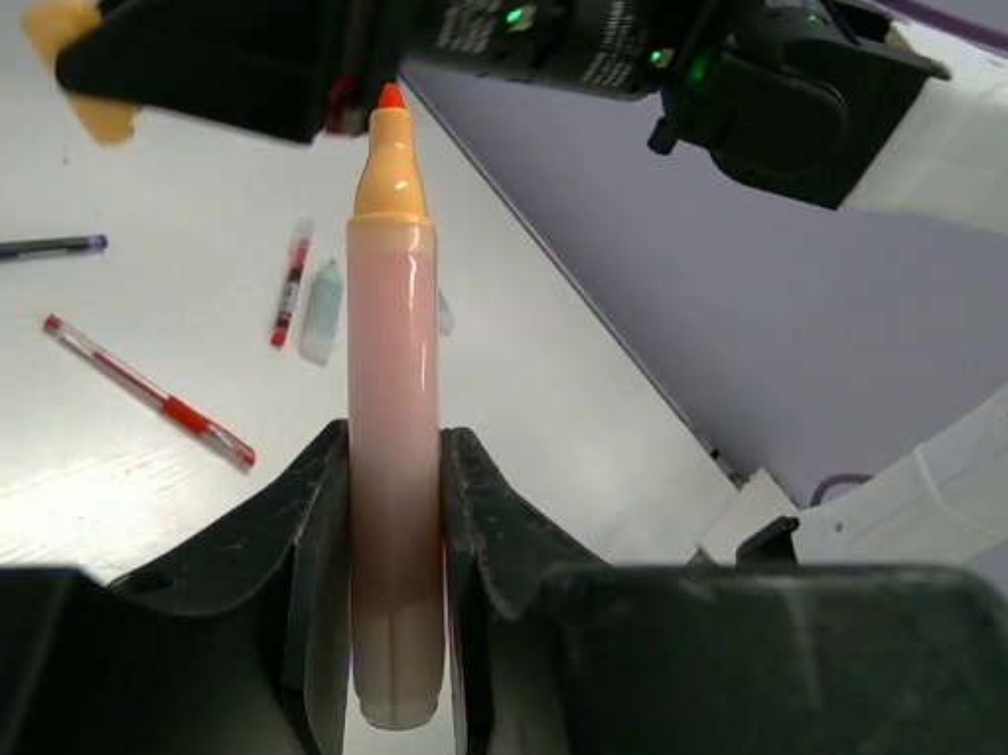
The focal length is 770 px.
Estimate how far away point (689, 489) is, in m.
0.734
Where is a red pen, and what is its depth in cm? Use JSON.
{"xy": [182, 412], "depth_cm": 46.4}
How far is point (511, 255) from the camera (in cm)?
80.1
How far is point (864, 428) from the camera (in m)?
0.748
